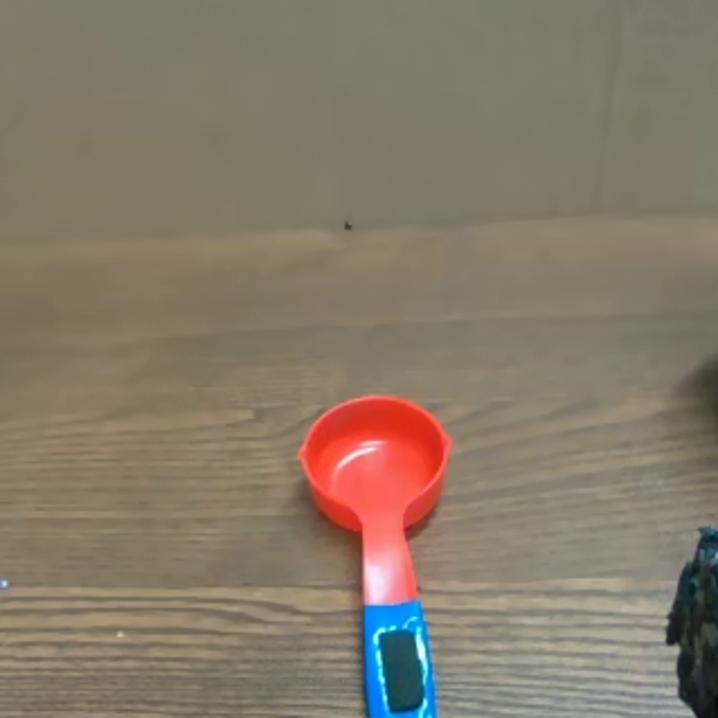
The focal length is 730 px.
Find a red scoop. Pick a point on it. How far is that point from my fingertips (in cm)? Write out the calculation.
Where the fingertips would meet: pixel (328, 585), depth ≈ 9.5 cm
Red scoop: pixel (374, 446), depth ≈ 34.5 cm
Forward = object depth − fingertip depth = 34.5 − 9.5 = 25.0 cm
Right of the fingertips ≈ 1.9 cm
Down from the fingertips ≈ 2.3 cm
Straight-line distance = √(forward² + right² + down²) = √(25.0² + 1.9² + 2.3²) = 25.2 cm
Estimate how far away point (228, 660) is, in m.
0.27
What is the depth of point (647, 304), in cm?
47.0
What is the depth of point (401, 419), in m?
0.34
